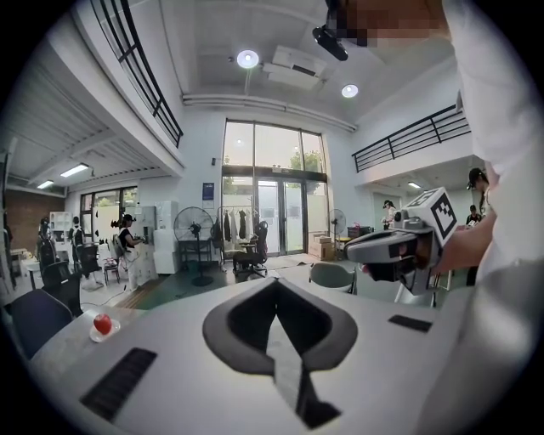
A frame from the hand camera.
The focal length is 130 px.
Can you see whether pixel (175, 250) or pixel (368, 271) is farther from the camera?
=> pixel (175, 250)
What's the spatial distance between pixel (175, 250) and pixel (360, 185)?
=> 6.2 m
distance camera pixel (196, 187)
=> 2.9 m
Say the depth of pixel (360, 185).
=> 4.3 m
Which is farther away in this picture, pixel (345, 218) or pixel (178, 200)?
=> pixel (345, 218)
Give me the depth of pixel (357, 191).
=> 4.3 m
Kindly provide the distance between pixel (178, 200) and pixel (196, 187).
=> 0.6 m
